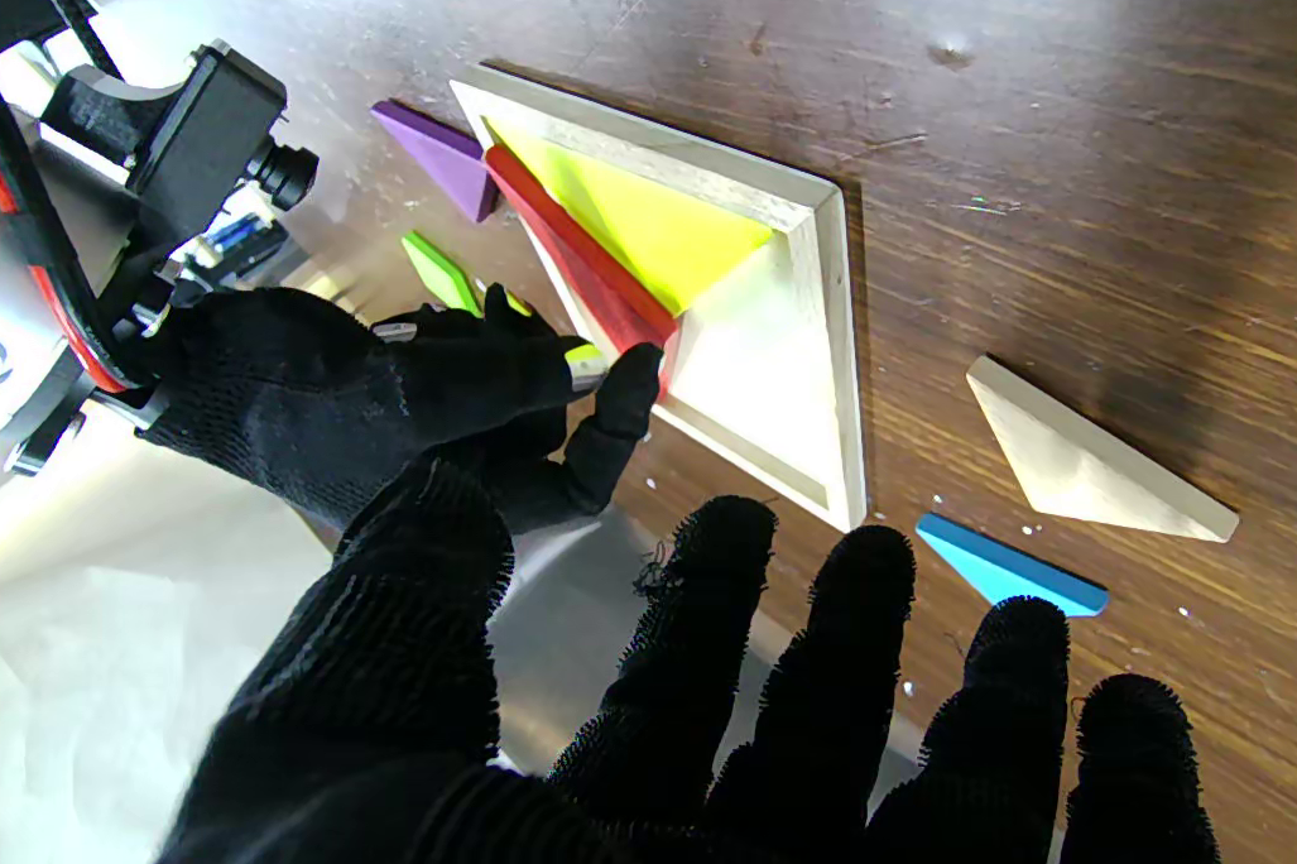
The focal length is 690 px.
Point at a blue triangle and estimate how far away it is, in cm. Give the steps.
Pixel: (1008, 571)
Edges: (921, 539), (1095, 616)
Apparent span = sqrt((1095 - 921)^2 + (616 - 539)^2) = 190 px
Physical span: about 6.7 cm
Depth = focal length * physical span / apparent span = 690 * 6.7 / 190 = 24.3 cm
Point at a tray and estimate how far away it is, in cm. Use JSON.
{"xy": [831, 339], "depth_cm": 20.5}
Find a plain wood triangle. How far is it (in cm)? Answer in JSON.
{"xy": [1084, 462], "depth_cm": 17.2}
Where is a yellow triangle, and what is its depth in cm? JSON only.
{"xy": [654, 225], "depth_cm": 22.6}
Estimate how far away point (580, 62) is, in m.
0.21
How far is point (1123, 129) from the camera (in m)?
0.12
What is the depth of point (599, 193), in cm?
23.3
